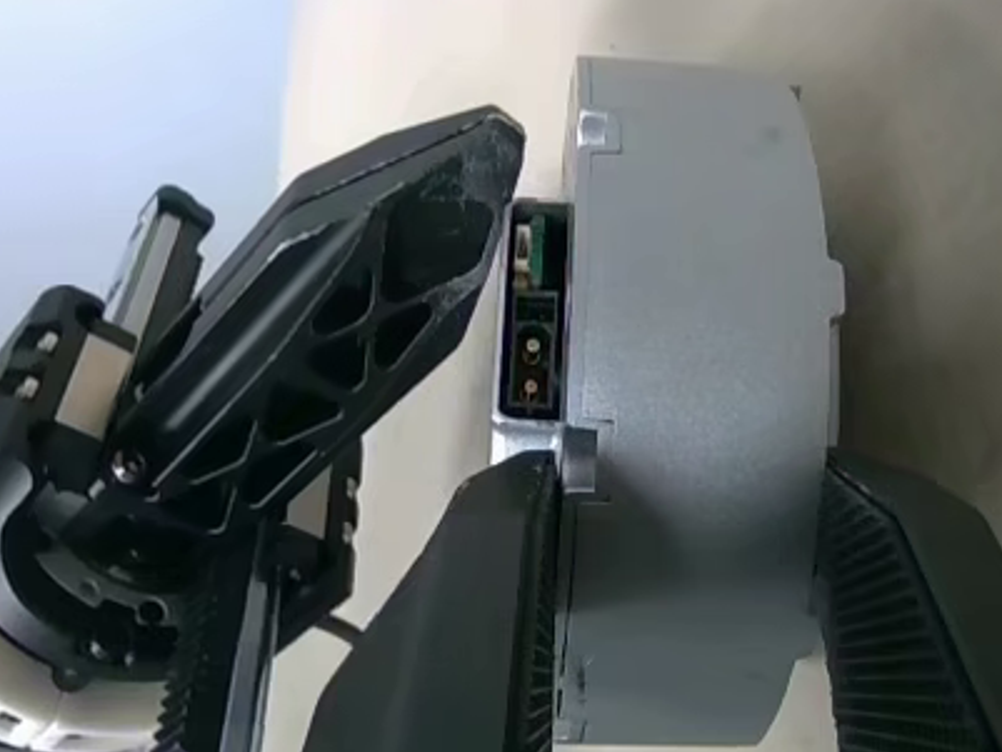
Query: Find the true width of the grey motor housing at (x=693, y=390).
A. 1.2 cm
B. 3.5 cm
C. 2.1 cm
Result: B
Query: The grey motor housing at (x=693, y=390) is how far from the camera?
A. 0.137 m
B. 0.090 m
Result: B
